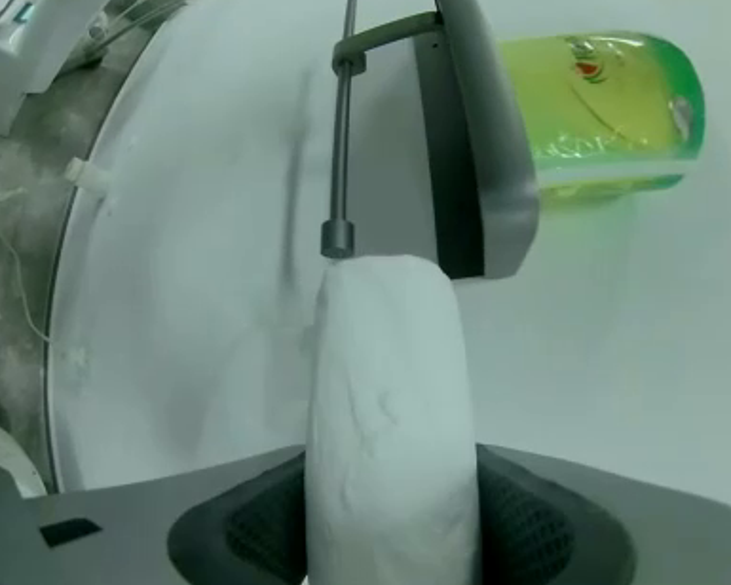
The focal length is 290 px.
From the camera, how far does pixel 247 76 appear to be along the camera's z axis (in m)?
0.350

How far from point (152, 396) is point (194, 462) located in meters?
0.105

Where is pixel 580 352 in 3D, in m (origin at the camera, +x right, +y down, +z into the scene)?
(0.127, 0.035, 0.140)

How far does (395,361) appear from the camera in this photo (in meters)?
0.088

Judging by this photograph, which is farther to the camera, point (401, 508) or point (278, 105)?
point (278, 105)

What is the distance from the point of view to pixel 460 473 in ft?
0.245

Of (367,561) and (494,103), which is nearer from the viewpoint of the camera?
(367,561)

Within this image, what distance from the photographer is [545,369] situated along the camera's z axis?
0.147 meters

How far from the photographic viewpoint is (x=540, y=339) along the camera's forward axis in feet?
0.499

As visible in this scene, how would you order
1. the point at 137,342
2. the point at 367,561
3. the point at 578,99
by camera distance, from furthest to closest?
the point at 137,342, the point at 578,99, the point at 367,561

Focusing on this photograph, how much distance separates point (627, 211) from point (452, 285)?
130 mm

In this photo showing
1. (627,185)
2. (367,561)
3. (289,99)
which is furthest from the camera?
(289,99)

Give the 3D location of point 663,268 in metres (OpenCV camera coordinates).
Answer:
(0.185, -0.017, 0.124)

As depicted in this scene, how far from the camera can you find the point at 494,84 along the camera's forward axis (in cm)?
9.4

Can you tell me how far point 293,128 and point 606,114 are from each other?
27.5 centimetres

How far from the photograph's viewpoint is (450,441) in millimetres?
79

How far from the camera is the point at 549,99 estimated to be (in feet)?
0.317

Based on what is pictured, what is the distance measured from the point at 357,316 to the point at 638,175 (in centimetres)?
15.6

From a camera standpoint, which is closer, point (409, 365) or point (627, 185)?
point (409, 365)

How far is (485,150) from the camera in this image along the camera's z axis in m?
0.093

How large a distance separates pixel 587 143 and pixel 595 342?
0.113 m

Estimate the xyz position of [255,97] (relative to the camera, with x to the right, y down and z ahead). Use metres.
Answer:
(-0.146, -0.248, 0.324)

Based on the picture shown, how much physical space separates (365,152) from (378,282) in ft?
0.569
